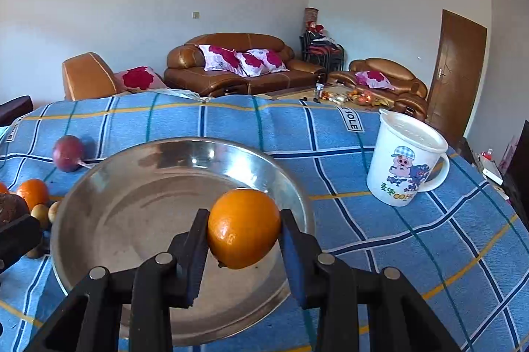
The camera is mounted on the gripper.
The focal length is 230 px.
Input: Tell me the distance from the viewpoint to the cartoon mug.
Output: 19.7 cm
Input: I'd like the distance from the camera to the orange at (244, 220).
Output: 9.7 cm
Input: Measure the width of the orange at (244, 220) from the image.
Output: 3.4 cm
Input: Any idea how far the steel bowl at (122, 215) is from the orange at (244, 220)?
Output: 17.3 cm
